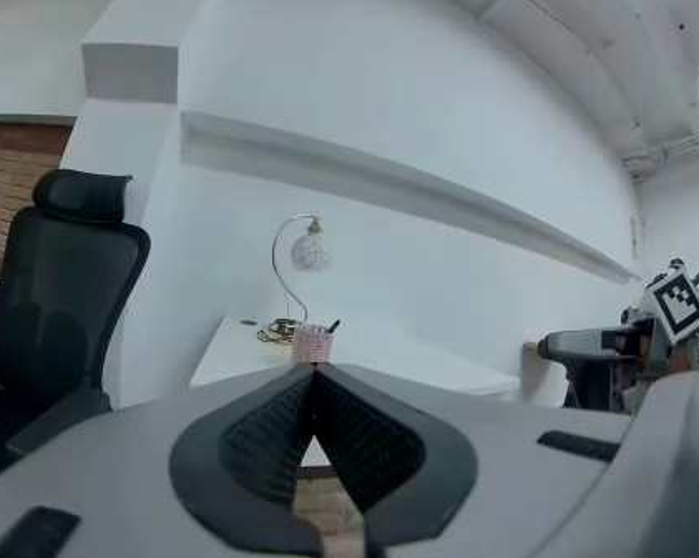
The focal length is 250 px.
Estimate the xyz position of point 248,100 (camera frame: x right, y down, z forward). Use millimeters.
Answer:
(-370, -671, 743)

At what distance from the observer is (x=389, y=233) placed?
116.7cm

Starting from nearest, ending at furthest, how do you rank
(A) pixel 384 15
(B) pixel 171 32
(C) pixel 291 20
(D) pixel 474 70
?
(B) pixel 171 32, (C) pixel 291 20, (A) pixel 384 15, (D) pixel 474 70

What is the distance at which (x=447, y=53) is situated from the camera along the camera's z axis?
1.139 metres

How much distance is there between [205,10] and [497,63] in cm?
195.2

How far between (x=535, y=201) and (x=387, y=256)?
1100 mm

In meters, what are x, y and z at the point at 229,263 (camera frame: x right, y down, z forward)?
(-0.464, -0.052, 0.907)

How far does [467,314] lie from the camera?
1373 mm

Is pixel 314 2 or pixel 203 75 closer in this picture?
pixel 203 75

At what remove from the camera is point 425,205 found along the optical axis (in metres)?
1.247

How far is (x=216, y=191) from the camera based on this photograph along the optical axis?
87.0 centimetres

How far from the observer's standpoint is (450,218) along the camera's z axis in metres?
1.313

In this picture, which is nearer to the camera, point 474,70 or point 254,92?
point 254,92

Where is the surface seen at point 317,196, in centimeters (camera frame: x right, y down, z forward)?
(-13.2, -35.4, 103.2)

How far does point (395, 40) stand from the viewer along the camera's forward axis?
3.258ft

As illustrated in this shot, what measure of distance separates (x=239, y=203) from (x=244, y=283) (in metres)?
0.325

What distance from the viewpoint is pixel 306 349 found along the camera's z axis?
504 millimetres

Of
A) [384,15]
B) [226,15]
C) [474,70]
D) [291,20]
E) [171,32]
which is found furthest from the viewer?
[474,70]

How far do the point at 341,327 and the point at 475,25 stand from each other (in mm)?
2408

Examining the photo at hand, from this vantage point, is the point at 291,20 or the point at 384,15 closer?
the point at 291,20

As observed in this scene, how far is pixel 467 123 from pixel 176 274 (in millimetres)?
1591

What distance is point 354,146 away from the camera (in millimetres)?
911

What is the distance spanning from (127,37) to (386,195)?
1.254 metres
